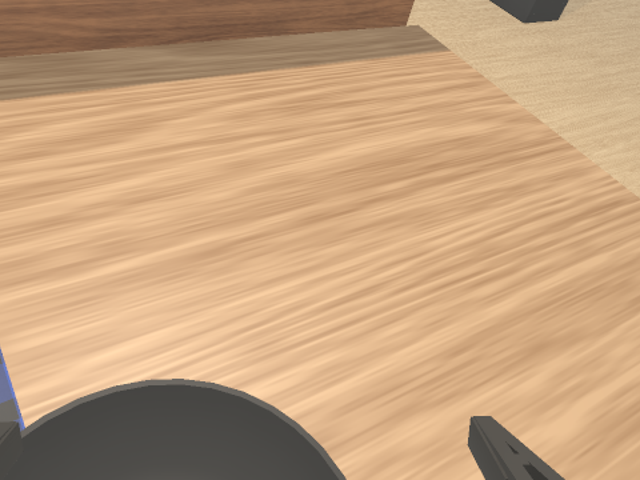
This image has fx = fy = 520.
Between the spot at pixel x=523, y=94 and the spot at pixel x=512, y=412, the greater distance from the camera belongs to the spot at pixel x=523, y=94.
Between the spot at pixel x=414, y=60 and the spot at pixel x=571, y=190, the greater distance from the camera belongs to the spot at pixel x=414, y=60.
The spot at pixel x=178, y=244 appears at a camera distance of 34.7 cm.
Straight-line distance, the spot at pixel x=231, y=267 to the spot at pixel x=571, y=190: 33.5 cm.
